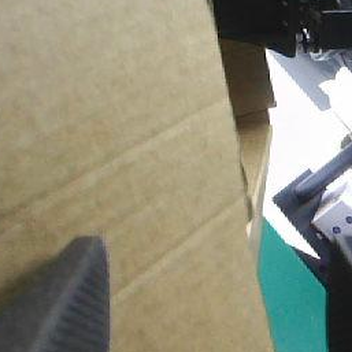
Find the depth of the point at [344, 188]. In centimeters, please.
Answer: roughly 111.3 centimetres
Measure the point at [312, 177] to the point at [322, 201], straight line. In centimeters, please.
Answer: roughly 5.1 centimetres
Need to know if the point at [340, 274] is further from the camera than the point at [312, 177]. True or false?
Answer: false
